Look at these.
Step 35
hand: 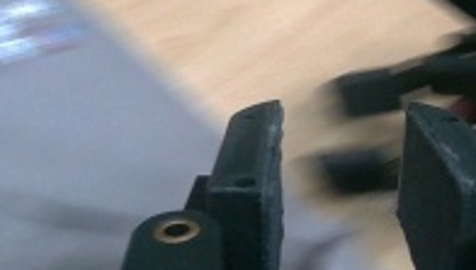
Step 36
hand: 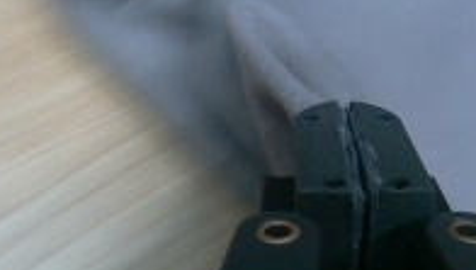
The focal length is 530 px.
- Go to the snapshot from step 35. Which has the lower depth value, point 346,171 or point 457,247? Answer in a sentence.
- The nearer to the camera, of point 346,171 and point 457,247, is point 457,247.
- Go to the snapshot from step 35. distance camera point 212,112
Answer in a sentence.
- The range from the camera to point 212,112 is 26 centimetres.
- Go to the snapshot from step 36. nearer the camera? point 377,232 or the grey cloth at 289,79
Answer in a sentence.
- Of point 377,232 and the grey cloth at 289,79, the one in front from the camera's view is point 377,232.
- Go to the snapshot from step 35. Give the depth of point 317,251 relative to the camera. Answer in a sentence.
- The distance between the lens and point 317,251 is 22 centimetres.
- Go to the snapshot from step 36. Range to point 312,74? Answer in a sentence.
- From the lens, point 312,74 is about 15 centimetres away.
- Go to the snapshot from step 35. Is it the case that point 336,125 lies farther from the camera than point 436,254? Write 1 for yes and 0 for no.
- 1
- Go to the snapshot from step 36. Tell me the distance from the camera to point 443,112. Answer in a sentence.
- The photo places point 443,112 at a depth of 15 centimetres.
